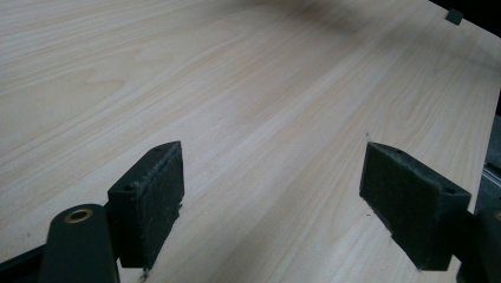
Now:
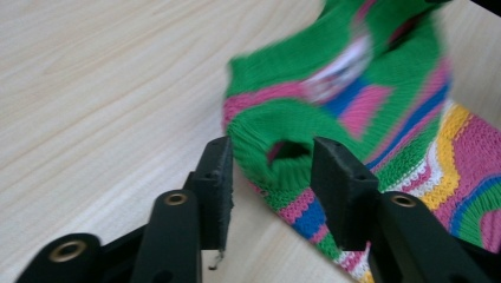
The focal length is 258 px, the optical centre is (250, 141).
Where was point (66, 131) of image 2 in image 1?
out of view
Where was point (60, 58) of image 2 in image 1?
out of view
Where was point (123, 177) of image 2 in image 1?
[100, 12]
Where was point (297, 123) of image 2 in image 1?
out of view
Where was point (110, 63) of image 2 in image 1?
out of view
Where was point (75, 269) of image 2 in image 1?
on the gripper
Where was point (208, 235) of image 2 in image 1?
on the gripper
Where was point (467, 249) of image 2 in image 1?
on the gripper
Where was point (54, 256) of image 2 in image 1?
on the gripper
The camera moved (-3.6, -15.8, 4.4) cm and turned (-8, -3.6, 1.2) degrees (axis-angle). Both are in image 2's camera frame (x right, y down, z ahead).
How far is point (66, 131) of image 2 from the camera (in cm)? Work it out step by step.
Same point in image 1: out of view, so can't triangulate
Estimated depth ≈ 16.8 cm
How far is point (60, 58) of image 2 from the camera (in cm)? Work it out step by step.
Same point in image 1: out of view, so can't triangulate
Estimated depth ≈ 19.1 cm
